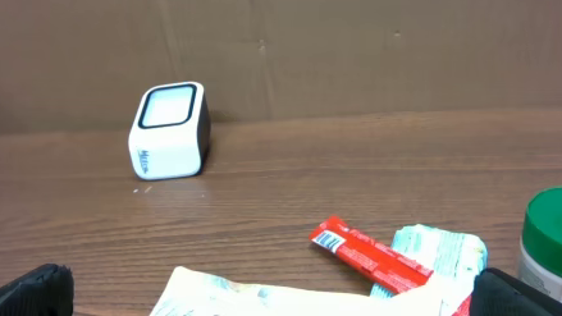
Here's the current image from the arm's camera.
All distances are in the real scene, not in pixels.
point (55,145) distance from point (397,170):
56.6 cm
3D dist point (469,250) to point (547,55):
37.6 cm
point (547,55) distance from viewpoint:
53.9 cm
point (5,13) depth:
67.6 cm
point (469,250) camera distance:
30.3 cm
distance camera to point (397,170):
47.6 cm
